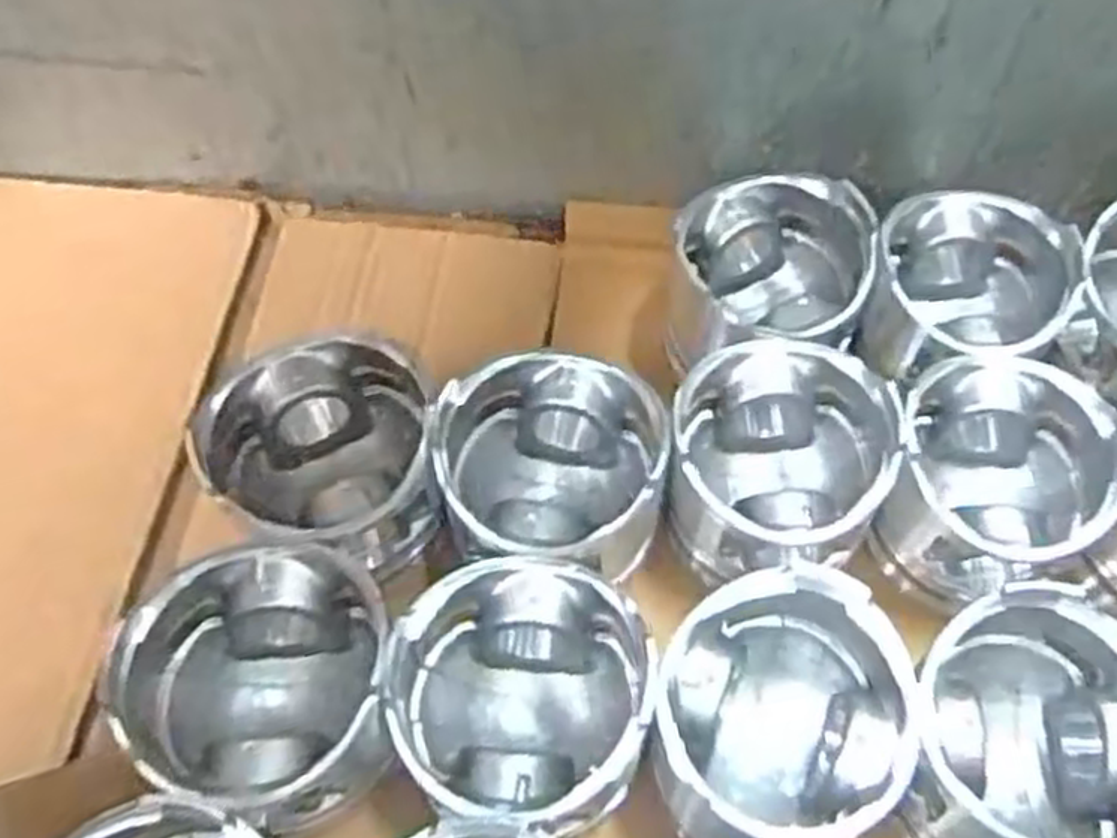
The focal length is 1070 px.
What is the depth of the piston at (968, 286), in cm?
49.8
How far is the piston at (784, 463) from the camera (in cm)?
44.8
